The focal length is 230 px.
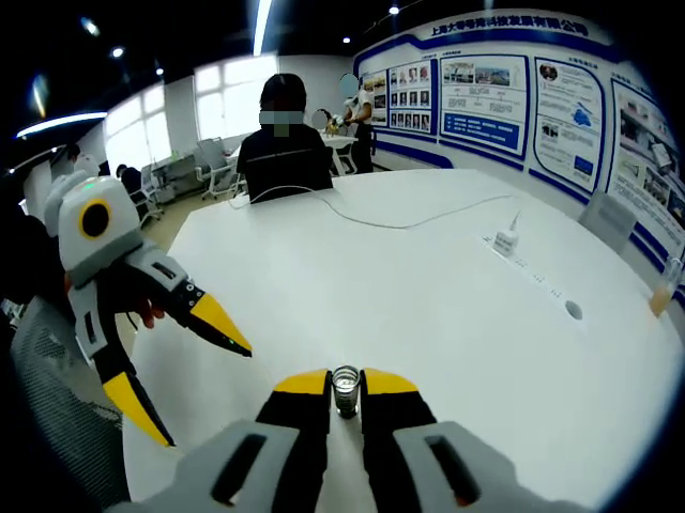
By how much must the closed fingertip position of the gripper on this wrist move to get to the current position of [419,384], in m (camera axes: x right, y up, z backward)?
(0.059, -0.043, -0.043)

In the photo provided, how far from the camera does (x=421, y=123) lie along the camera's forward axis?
253.5 cm

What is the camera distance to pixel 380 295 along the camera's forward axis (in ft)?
0.85

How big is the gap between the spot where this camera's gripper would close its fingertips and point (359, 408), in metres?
0.06

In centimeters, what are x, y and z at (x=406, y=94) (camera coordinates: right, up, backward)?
(86.7, 247.3, -252.7)

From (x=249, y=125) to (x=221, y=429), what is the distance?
15.276 feet

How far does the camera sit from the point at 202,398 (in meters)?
0.15

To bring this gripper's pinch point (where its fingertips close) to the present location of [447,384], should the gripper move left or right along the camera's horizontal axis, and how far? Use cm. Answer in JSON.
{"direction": "right", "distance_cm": 8.5}

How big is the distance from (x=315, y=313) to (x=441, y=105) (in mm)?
2937

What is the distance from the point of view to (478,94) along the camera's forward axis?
4.971ft

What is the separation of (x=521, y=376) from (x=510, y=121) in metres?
2.31

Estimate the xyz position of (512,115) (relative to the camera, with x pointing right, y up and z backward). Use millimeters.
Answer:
(1524, 1363, -1306)

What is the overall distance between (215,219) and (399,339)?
0.49m

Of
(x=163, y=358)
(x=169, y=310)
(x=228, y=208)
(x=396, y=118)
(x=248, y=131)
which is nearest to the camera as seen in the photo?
(x=169, y=310)

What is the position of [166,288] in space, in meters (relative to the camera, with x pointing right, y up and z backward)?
(-0.120, -0.016, -0.114)

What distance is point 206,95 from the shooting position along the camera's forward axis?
8.750 ft

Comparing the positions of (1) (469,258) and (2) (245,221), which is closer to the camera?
(1) (469,258)

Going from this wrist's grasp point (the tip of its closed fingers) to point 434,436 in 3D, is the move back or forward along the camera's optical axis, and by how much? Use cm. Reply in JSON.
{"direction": "back", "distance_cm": 7.9}

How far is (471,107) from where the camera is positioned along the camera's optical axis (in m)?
1.69

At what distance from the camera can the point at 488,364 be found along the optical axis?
172 mm

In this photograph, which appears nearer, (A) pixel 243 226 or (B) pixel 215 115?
(A) pixel 243 226

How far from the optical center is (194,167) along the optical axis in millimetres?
3182

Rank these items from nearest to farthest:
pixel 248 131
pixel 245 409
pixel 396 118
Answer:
pixel 245 409, pixel 396 118, pixel 248 131

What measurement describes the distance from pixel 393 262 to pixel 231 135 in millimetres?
4526

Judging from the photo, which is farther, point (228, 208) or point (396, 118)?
point (396, 118)

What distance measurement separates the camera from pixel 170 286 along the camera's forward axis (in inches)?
4.58

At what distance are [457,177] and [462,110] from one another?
1975mm
